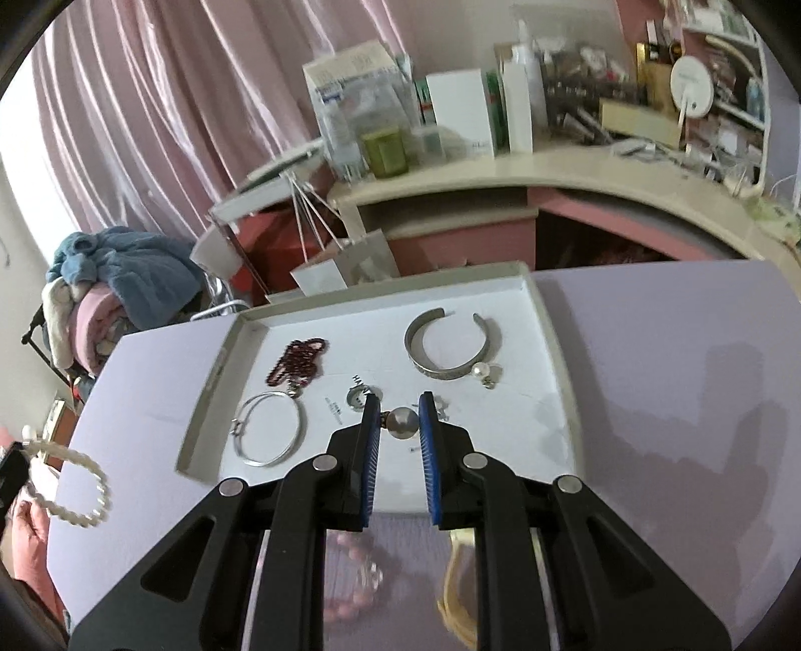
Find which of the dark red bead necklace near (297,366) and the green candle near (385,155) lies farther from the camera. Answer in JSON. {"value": "green candle"}
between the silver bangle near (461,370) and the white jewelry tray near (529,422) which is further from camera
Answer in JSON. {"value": "silver bangle"}
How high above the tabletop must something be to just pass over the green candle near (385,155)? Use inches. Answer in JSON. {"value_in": 3.6}
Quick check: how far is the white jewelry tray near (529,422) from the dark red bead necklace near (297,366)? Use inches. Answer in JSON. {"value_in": 7.7}
